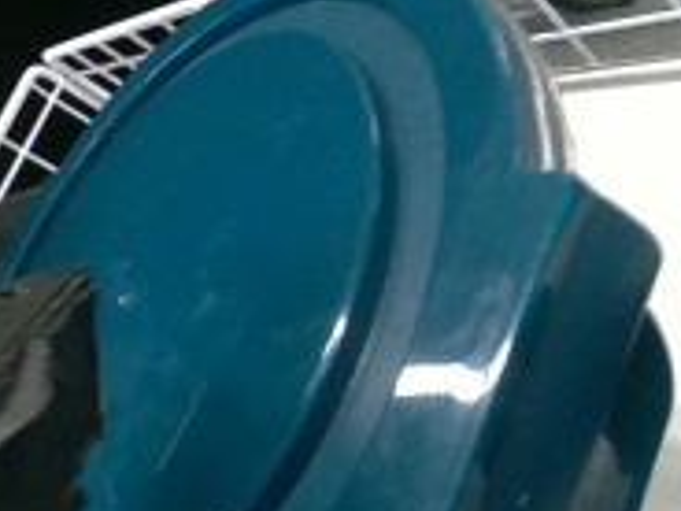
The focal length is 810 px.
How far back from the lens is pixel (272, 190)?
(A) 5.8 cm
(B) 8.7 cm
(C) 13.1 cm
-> C
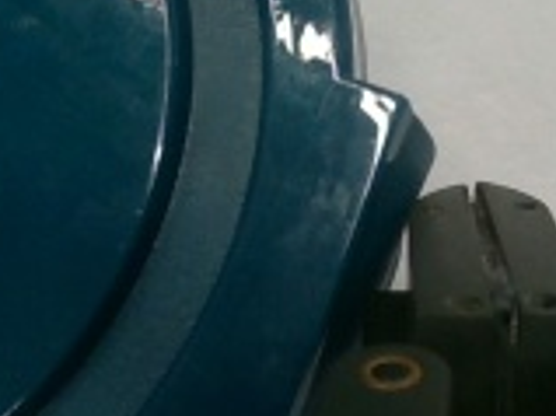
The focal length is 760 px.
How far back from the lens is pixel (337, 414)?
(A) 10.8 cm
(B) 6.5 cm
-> B
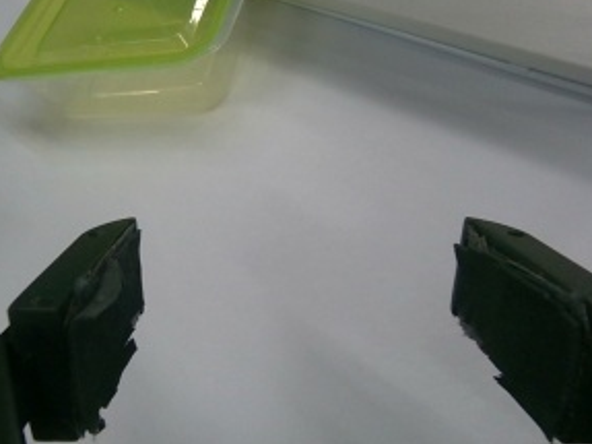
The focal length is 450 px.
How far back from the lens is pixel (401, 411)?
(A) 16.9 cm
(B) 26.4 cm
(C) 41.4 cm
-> A
